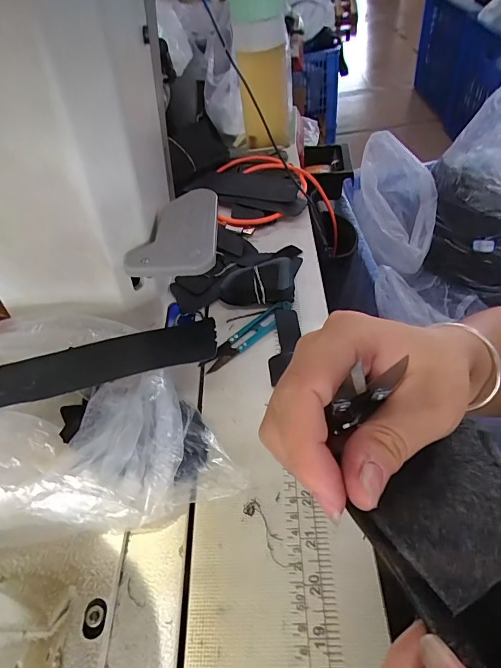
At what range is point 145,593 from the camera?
238 millimetres

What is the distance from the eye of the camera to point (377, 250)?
727 millimetres

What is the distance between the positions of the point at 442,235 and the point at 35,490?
75.9 cm

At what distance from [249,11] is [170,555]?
61.8cm

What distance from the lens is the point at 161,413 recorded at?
0.267 m

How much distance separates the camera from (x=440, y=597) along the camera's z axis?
11.2 centimetres

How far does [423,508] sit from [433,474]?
0.071 ft

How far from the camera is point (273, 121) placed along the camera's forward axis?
583 millimetres

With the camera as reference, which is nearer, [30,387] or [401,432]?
[401,432]

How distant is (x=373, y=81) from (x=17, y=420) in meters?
2.334

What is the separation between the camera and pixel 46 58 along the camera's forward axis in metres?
0.203

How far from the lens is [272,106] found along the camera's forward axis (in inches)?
22.49

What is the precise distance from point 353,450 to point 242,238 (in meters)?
0.353

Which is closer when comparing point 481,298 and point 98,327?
point 98,327

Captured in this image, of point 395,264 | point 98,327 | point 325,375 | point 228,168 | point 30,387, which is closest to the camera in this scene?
point 325,375

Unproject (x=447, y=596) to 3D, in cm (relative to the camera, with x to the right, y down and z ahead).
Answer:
(5.7, 7.5, 11.2)

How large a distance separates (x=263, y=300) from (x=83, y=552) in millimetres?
245

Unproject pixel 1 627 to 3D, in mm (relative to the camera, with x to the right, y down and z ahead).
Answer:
(-102, 120, 159)

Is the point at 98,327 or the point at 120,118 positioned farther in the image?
the point at 98,327

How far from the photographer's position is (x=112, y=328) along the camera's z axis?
1.051 ft

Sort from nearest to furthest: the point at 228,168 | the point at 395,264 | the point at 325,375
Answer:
the point at 325,375 → the point at 228,168 → the point at 395,264

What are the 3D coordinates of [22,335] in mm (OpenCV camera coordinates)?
(-184, 1, 315)

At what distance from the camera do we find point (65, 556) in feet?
0.797
